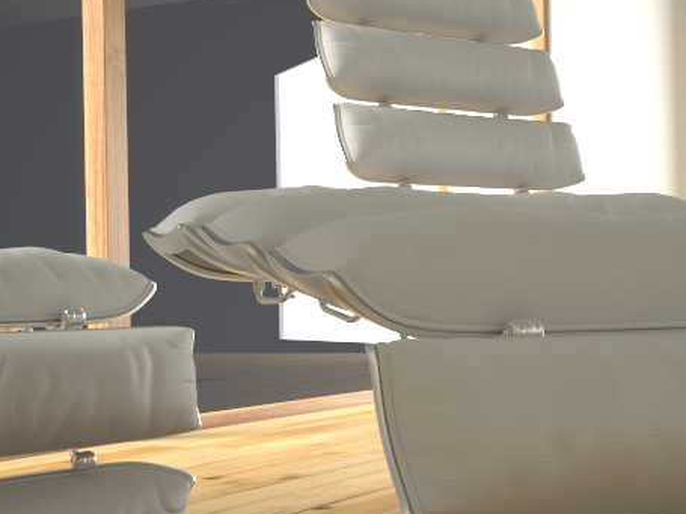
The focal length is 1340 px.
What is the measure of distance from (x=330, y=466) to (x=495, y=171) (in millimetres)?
687

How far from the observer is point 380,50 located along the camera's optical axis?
7.71 feet

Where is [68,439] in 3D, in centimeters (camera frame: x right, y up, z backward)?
(-29, -19, -143)

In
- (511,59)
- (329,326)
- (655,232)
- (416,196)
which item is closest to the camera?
(655,232)

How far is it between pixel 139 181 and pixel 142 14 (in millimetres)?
427

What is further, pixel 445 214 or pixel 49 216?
pixel 49 216

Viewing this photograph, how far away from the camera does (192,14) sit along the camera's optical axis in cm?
362

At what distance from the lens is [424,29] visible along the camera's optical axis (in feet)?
8.34

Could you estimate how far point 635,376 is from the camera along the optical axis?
851 millimetres

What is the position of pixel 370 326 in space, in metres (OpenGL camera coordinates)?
(0.09, -0.23, -4.40)

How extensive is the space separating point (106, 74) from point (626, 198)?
2243mm

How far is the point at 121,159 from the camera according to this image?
3315 mm

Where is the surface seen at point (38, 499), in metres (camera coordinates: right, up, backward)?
(-0.32, -0.26, -1.42)

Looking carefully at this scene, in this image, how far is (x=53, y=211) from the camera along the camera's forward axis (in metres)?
3.13

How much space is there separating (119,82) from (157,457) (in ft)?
3.17

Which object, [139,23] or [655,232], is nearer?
[655,232]

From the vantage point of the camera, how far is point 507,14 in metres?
2.60

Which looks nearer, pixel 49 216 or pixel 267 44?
pixel 49 216

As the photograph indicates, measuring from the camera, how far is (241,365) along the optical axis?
12.3ft

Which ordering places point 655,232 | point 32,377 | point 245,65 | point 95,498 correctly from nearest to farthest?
point 655,232 < point 32,377 < point 95,498 < point 245,65

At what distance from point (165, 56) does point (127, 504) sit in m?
2.18

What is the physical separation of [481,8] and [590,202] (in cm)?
143

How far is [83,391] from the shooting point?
1.41m
